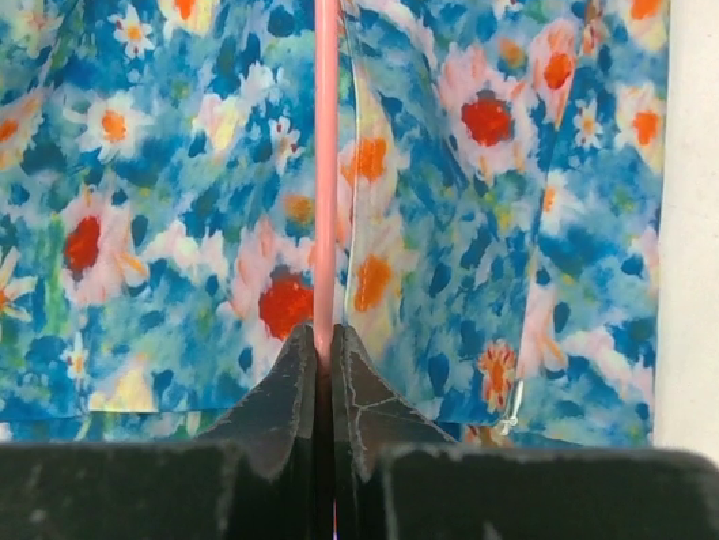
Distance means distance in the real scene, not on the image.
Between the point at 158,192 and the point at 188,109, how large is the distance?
0.034 meters

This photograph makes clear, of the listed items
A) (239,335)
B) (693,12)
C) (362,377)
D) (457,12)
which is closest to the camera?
(362,377)

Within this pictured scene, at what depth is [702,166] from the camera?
0.872ft

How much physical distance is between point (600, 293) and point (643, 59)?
4.18 inches

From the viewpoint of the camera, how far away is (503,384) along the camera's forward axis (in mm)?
228

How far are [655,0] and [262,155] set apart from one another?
0.638ft

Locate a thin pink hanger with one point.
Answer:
(325, 146)

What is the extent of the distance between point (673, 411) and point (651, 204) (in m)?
0.086

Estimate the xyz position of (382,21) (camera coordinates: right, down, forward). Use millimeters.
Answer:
(8, -93, 219)

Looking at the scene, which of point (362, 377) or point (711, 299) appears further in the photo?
point (711, 299)

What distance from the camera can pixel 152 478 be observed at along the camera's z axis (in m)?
0.033

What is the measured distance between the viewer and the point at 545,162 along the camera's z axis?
0.809 feet

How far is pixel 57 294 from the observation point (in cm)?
22.0

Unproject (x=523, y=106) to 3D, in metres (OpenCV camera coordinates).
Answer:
(0.067, -0.067, 0.243)

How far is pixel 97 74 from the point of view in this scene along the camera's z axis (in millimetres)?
231

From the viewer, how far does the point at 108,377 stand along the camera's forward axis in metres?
0.197

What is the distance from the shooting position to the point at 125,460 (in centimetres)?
3.3

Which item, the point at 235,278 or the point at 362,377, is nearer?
the point at 362,377
